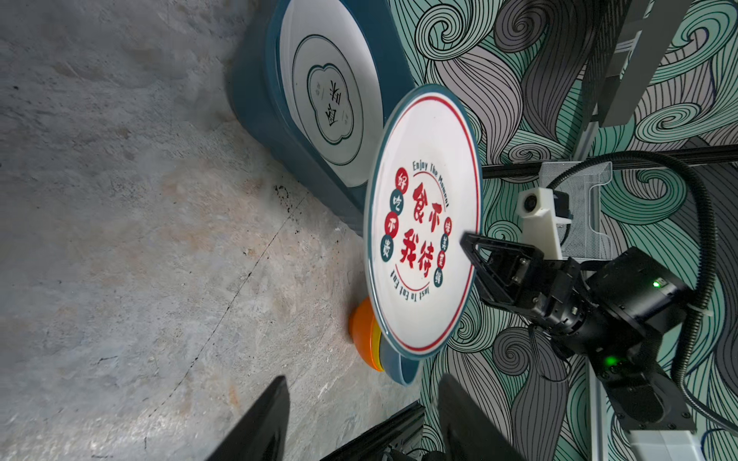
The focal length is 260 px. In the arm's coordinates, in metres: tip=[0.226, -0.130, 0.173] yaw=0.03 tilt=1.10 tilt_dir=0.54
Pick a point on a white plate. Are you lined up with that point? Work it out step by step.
White plate: pixel (423, 223)
Spot straight below the gripper: (149, 315)
Offset right in the image ~ 0.133 m
Offset up in the image ~ 0.060 m
Image right, in the arm's axes = (cos(yaw), sin(yaw)) = (cos(0.03), sin(0.03)) = (1.000, 0.030)
Image up, in the arm's axes = (-sin(yaw), cos(yaw)) = (-0.030, 1.000)
Move = offset right * image right + offset up * image up = 0.133 * (1.000, 0.030) + 0.060 * (-0.030, 1.000) = (0.131, 0.064) m
Target = tip + move = (0.226, -0.130) + (0.131, 0.064) = (0.357, -0.066) m
Distance to move = sqrt(0.131**2 + 0.064**2) = 0.146 m
Lined up (within 0.02 m)? 0.146 >= 0.02, so no
